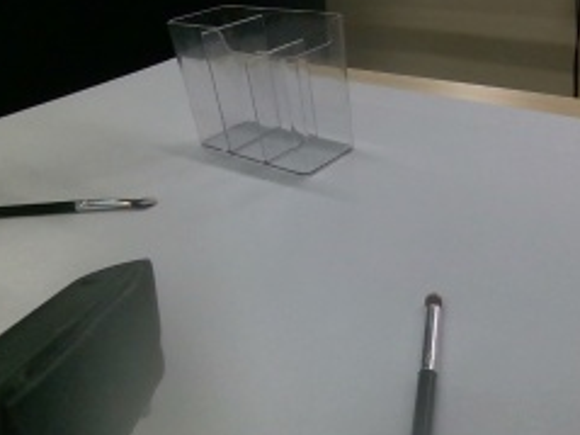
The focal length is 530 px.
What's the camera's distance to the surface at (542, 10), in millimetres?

1358 millimetres.

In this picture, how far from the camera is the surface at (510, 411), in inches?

7.4 inches.

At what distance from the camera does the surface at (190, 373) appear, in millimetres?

238 millimetres.

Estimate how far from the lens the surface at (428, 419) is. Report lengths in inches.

7.5 inches.

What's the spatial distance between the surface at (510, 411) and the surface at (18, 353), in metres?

0.178 metres.

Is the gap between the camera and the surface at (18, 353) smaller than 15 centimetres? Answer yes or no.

Yes.

